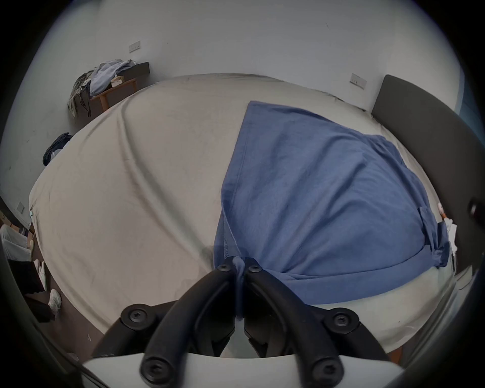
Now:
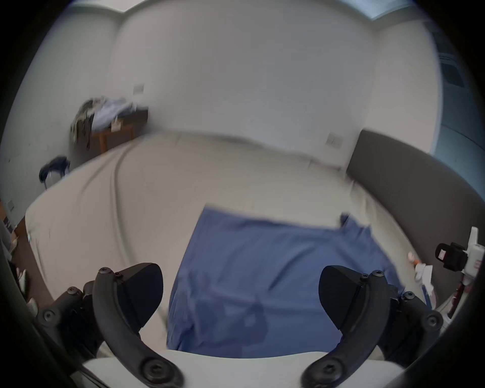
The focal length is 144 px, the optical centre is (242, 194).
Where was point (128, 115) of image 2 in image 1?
[129, 69]
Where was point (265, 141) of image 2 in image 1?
[284, 76]
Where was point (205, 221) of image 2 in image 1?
[245, 129]
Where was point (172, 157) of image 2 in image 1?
[186, 90]
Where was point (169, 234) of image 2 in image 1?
[200, 143]
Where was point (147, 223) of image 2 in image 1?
[168, 139]
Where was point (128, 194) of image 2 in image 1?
[140, 122]
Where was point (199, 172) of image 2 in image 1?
[222, 95]
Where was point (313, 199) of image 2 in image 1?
[350, 127]
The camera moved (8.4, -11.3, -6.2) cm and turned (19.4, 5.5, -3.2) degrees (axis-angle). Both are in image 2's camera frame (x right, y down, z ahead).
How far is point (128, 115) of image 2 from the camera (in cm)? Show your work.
Match in image 1: (129, 69)
Lens distortion: too large to triangulate
Estimated depth ≈ 90.5 cm
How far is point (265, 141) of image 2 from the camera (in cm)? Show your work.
Match in image 1: (284, 76)
Lens distortion: too large to triangulate
Estimated depth ≈ 129.4 cm
